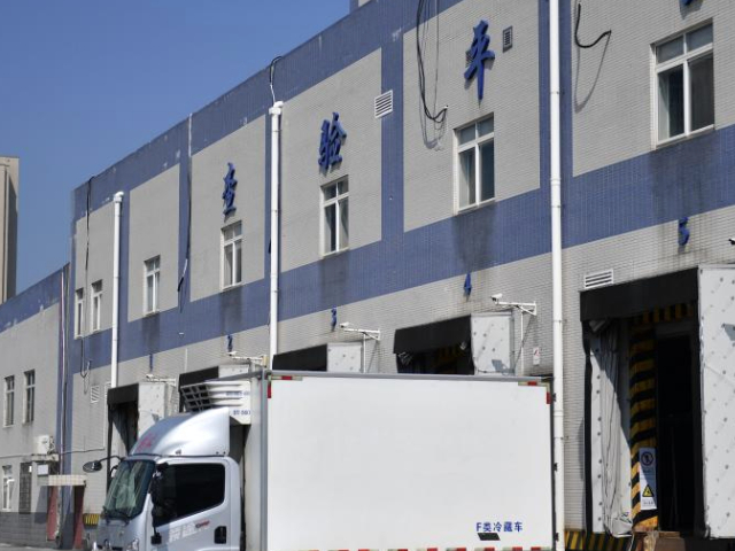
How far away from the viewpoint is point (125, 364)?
37.2 meters

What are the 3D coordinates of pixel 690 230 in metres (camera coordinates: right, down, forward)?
(4.19, -0.59, 17.68)

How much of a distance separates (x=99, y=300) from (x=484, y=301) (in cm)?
2055

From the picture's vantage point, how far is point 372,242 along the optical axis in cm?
2544

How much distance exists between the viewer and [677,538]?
17.6m

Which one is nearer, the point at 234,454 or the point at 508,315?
the point at 234,454

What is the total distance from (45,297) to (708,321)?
32.7 metres

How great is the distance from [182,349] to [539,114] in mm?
15057

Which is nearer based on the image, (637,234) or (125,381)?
(637,234)

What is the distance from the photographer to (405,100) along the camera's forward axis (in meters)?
24.6

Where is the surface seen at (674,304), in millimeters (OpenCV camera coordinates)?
(3982, 380, 17661)

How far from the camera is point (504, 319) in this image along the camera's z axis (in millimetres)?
21277

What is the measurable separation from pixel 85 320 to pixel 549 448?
25535 millimetres

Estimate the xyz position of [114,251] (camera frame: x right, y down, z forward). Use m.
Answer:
(-7.12, -0.66, 38.25)

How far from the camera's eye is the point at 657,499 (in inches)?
748

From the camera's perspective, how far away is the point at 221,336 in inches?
1231

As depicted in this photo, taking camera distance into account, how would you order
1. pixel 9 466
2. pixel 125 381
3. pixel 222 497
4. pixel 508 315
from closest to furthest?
1. pixel 222 497
2. pixel 508 315
3. pixel 125 381
4. pixel 9 466

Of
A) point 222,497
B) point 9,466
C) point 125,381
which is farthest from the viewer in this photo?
point 9,466

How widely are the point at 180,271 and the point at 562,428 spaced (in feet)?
52.1

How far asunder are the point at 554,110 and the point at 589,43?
1.12 m

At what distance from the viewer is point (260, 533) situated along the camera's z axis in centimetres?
1643

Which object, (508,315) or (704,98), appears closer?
(704,98)

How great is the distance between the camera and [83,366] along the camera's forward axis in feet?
134
